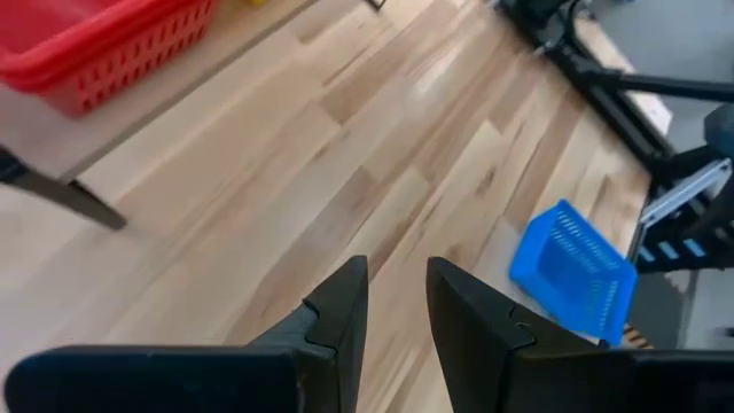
find the forward offset of the red basket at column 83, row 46 from the fingertips along the gripper's axis
It's 4.7 cm.
You're trying to reach the red basket. Move left or right?
That's left.
